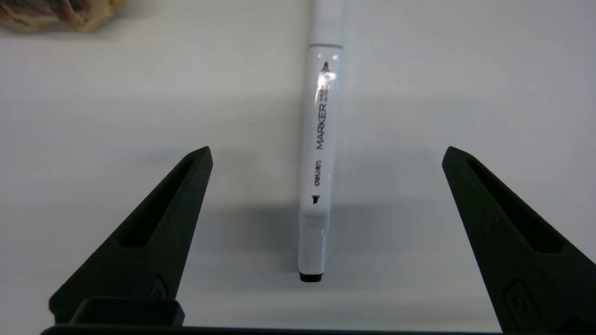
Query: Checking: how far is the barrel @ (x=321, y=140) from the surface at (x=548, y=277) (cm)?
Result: The Euclidean distance from the barrel @ (x=321, y=140) to the surface at (x=548, y=277) measures 9.2cm.
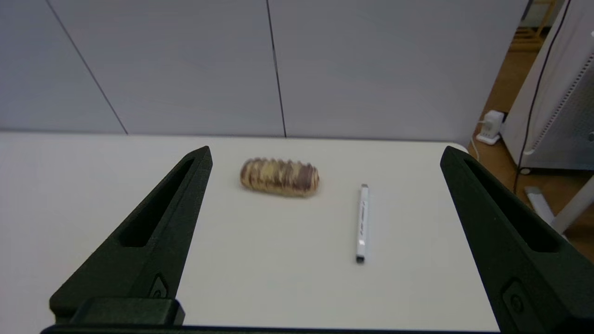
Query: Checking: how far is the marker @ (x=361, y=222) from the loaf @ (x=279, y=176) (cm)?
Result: The Euclidean distance from the marker @ (x=361, y=222) to the loaf @ (x=279, y=176) measures 17.0cm.
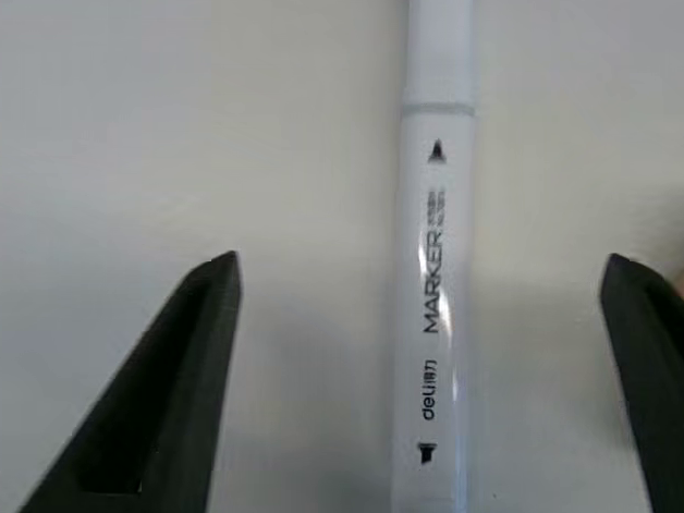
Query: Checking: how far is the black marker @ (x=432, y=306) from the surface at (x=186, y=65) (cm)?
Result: The Euclidean distance from the black marker @ (x=432, y=306) to the surface at (x=186, y=65) measures 8.6cm.
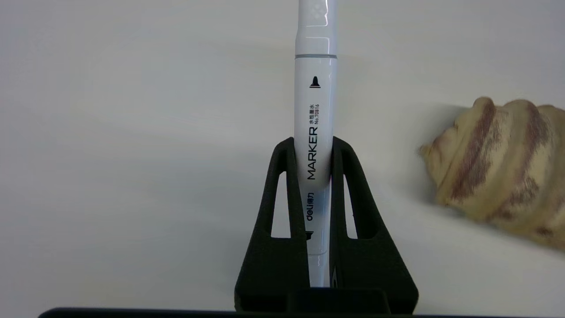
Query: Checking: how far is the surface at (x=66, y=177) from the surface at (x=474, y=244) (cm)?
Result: The Euclidean distance from the surface at (x=66, y=177) to the surface at (x=474, y=244) measures 25.0cm.
